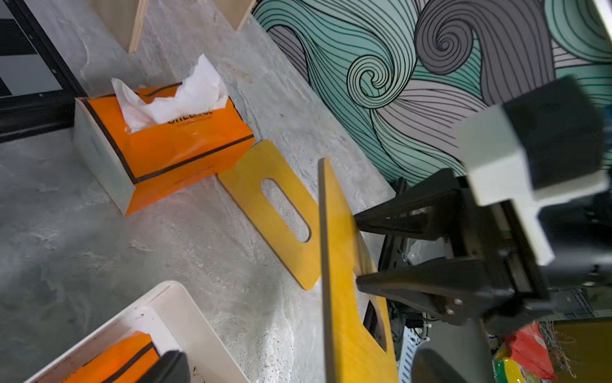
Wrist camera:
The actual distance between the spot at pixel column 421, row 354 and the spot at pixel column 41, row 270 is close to 29.6 cm.
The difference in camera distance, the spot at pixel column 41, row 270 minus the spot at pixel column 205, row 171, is -10.6 cm.
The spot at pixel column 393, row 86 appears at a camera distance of 61.4 cm.
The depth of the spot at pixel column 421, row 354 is 8.8 cm.
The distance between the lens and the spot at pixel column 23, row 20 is 25.6 cm.
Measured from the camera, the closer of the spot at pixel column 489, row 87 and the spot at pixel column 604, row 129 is the spot at pixel column 604, row 129.
